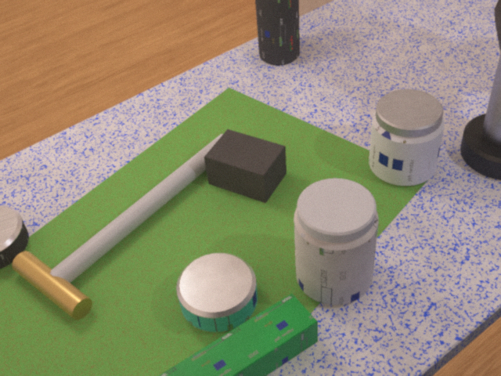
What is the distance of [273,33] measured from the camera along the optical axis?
96.7 centimetres

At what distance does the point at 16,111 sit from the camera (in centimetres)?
234.5

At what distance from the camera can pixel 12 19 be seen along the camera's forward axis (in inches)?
111.72

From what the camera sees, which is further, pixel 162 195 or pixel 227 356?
pixel 162 195

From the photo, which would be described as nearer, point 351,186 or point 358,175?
point 351,186

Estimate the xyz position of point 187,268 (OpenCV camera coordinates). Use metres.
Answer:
(-0.068, 0.087, 0.689)

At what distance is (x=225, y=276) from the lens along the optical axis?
2.220 feet

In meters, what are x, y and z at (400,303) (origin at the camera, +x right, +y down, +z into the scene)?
(0.160, 0.123, 0.679)

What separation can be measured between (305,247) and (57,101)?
1.942 m

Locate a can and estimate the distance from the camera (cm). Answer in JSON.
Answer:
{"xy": [217, 292], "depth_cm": 66.3}

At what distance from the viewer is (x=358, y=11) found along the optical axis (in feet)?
3.648

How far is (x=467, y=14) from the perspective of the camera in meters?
1.079

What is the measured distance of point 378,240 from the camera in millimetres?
743

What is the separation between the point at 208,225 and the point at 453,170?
322mm

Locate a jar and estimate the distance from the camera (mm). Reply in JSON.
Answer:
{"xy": [335, 240], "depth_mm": 608}

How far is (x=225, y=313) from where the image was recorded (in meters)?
0.646

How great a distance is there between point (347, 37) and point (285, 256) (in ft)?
1.559

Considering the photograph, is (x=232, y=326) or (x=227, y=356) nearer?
(x=227, y=356)

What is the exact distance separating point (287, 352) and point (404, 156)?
28.2cm
